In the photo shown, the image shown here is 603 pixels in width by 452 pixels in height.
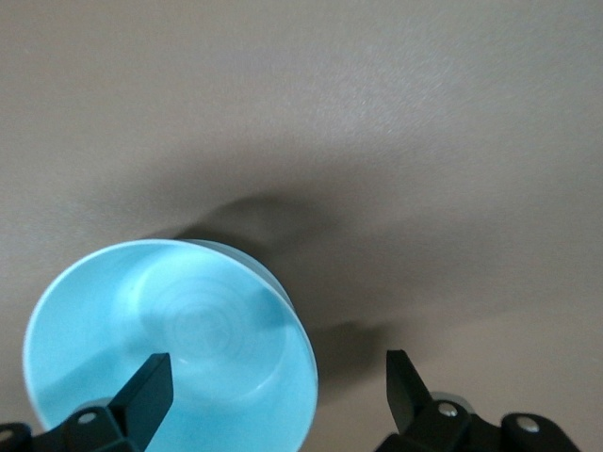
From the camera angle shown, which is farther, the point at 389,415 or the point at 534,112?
the point at 389,415

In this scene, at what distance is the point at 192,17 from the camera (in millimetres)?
160

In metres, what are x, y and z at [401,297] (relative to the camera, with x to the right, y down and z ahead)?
(0.048, 0.034, 0.180)

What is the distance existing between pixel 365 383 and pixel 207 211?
0.12 m

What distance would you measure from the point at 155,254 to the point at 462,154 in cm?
15.1

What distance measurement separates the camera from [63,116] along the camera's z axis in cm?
17.0

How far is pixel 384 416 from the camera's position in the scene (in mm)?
193

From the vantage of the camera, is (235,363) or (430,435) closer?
(430,435)

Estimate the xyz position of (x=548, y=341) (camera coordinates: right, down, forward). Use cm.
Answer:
(12.2, 5.7, 18.0)

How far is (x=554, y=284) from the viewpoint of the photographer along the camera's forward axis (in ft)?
0.57

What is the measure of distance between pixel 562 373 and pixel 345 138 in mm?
161

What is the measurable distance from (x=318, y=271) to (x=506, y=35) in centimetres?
13.4

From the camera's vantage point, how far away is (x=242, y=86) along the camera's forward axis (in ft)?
0.54

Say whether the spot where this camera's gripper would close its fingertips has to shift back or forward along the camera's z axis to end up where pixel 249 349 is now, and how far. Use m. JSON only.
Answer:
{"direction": "forward", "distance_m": 0.024}

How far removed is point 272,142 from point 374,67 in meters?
0.06

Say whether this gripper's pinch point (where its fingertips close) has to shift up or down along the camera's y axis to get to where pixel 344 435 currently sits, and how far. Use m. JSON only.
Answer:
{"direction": "down", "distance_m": 0.053}

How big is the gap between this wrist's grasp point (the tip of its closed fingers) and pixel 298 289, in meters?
0.04

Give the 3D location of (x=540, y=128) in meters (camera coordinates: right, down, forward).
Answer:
(0.106, -0.044, 0.161)

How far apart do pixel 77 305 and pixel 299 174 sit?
11.6 cm

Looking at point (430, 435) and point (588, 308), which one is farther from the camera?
point (588, 308)

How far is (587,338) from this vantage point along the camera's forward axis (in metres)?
0.18

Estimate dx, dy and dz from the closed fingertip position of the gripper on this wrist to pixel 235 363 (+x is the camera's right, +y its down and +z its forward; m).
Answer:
(-0.025, 0.011, 0.026)

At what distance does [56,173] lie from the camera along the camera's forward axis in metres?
0.17

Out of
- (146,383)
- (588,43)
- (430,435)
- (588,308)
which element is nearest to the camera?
(430,435)

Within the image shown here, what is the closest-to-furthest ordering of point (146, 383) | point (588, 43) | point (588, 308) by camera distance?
point (146, 383)
point (588, 43)
point (588, 308)

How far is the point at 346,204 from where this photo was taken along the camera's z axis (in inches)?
6.81

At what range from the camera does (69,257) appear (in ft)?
0.60
